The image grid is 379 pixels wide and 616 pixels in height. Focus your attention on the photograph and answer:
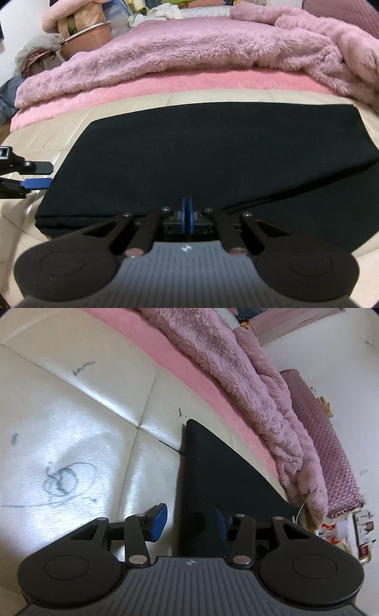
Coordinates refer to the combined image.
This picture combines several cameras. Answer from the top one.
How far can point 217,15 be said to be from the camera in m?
1.471

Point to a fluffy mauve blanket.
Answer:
(201, 47)

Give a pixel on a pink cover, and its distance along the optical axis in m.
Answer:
(166, 85), 0.380 m

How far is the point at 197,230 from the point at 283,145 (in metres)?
0.134

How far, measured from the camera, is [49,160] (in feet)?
0.911

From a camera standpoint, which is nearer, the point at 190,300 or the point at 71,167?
the point at 190,300

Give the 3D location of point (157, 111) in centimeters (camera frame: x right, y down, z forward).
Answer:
(-4.3, -7.2, 25.1)

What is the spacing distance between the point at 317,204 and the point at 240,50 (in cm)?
37.3

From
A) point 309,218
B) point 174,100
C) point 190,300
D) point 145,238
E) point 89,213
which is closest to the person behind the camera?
point 190,300

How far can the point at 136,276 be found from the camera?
0.043 m

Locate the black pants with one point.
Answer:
[201, 151]

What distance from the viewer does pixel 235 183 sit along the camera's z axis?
0.152 m

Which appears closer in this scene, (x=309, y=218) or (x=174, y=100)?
(x=309, y=218)

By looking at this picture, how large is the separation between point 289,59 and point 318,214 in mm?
385

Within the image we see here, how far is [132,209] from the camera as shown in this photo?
0.504 ft

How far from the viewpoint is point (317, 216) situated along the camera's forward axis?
117mm

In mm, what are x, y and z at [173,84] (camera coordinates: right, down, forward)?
(-31, -172, 378)

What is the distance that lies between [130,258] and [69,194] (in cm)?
15.9

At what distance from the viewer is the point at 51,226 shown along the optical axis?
13.9cm

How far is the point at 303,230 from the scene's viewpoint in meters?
0.113
